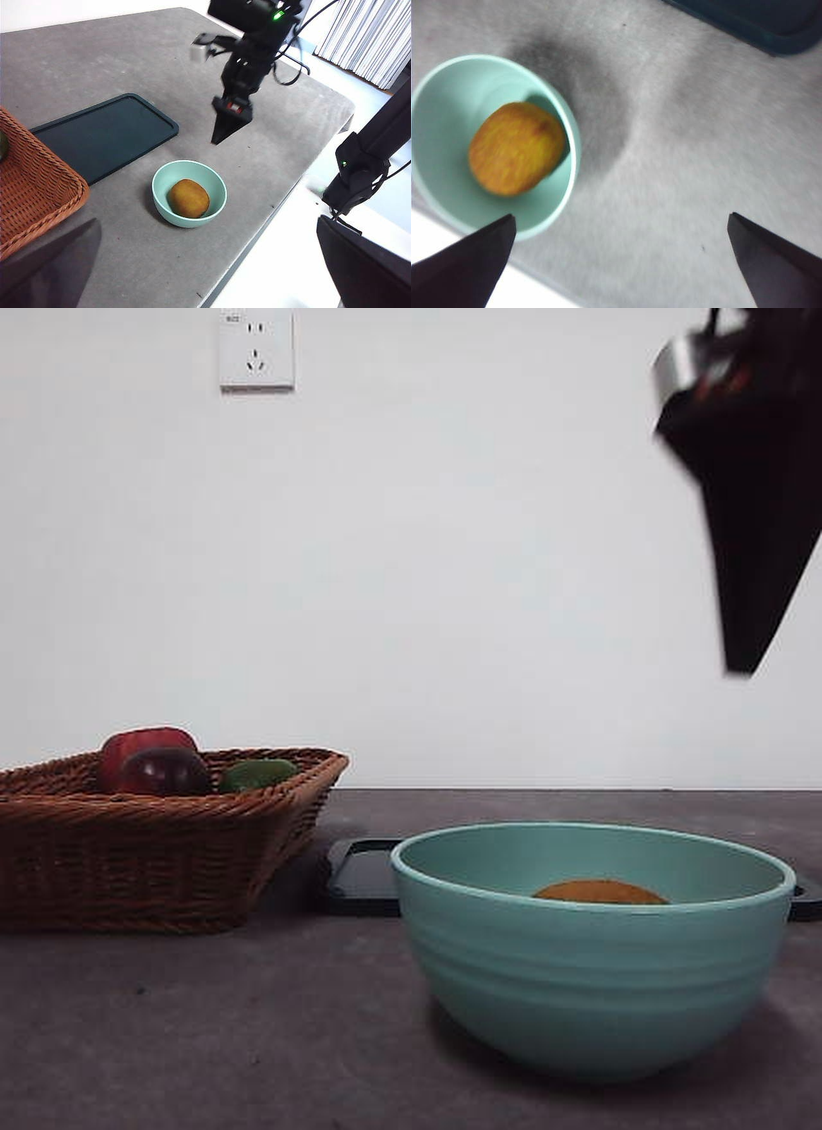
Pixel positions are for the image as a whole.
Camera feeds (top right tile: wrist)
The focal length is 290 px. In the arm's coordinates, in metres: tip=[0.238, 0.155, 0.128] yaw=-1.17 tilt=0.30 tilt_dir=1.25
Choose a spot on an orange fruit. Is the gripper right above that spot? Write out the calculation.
Orange fruit: at (515, 148)
Spot straight below the gripper: (652, 168)
Gap right in the picture ≈ -0.088 m
Gap up in the picture ≈ 0.019 m
Picture right, in the arm's axes = (cos(yaw), sin(yaw)) = (cos(-1.17), sin(-1.17)) = (0.390, -0.921)
Picture up, in the arm's axes = (-sin(yaw), cos(yaw)) = (0.921, 0.390)
Move = gap right · picture right + gap up · picture up = -0.088 · (0.390, -0.921) + 0.019 · (0.921, 0.390) = (-0.017, 0.088) m
Goal = tip + move = (0.238, 0.155) + (-0.017, 0.088) = (0.221, 0.243) m
Distance to move = √((-0.017)² + 0.088²) = 0.090 m
Lined up (within 0.02 m)? 0.090 ≥ 0.02, so no
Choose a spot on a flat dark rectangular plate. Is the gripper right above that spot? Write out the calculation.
Flat dark rectangular plate: at (761, 22)
Spot straight below the gripper: (652, 168)
Gap right in the picture ≈ 0.067 m
Gap up in the picture ≈ 0.104 m
Picture right, in the arm's axes = (cos(yaw), sin(yaw)) = (cos(-1.17), sin(-1.17)) = (0.390, -0.921)
Picture up, in the arm's axes = (-sin(yaw), cos(yaw)) = (0.921, 0.390)
Move = gap right · picture right + gap up · picture up = 0.067 · (0.390, -0.921) + 0.104 · (0.921, 0.390) = (0.122, -0.021) m
Goal = tip + move = (0.238, 0.155) + (0.122, -0.021) = (0.360, 0.134) m
Distance to move = √(0.122² + (-0.021)²) = 0.124 m
Lined up (within 0.02 m)? 0.124 ≥ 0.02, so no
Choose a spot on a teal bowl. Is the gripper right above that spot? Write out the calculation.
Teal bowl: at (449, 84)
Spot straight below the gripper: (652, 168)
Gap right in the picture ≈ -0.131 m
Gap up in the picture ≈ 0.060 m
Picture right, in the arm's axes = (cos(yaw), sin(yaw)) = (cos(-1.17), sin(-1.17)) = (0.390, -0.921)
Picture up, in the arm's axes = (-sin(yaw), cos(yaw)) = (0.921, 0.390)
Move = gap right · picture right + gap up · picture up = -0.131 · (0.390, -0.921) + 0.060 · (0.921, 0.390) = (0.004, 0.144) m
Goal = tip + move = (0.238, 0.155) + (0.004, 0.144) = (0.242, 0.299) m
Distance to move = √(0.004² + 0.144²) = 0.144 m
Lined up (within 0.02 m)? 0.144 ≥ 0.02, so no
